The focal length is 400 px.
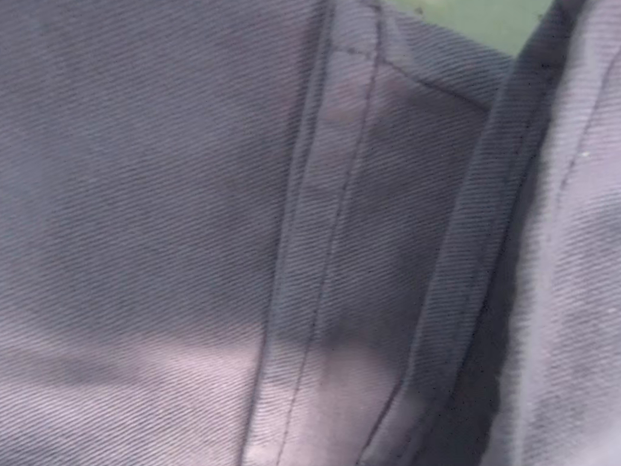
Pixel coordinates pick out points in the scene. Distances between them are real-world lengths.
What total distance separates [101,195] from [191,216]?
25mm

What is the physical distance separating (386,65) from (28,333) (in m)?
0.125

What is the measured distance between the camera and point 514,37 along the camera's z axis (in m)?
0.140

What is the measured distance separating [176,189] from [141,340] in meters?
0.044

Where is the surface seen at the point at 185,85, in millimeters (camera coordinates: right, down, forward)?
(-35, -37, 119)

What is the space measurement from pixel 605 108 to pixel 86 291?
0.444 feet

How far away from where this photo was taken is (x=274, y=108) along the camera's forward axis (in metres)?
0.123

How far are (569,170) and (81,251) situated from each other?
124 mm

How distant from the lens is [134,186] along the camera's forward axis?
11.7cm

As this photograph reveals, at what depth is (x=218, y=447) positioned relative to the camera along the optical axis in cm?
12.6

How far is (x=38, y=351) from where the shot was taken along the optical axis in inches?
4.51

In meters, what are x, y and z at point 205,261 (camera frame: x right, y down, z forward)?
(-0.032, 0.009, 0.122)

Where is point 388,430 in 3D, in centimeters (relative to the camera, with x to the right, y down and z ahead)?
(2.5, 5.9, 12.2)

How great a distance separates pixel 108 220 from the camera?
11.7cm

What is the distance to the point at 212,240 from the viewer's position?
0.402 ft

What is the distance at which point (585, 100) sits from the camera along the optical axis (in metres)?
0.088

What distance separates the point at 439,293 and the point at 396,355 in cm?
2.5

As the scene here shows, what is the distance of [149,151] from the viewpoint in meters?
0.118
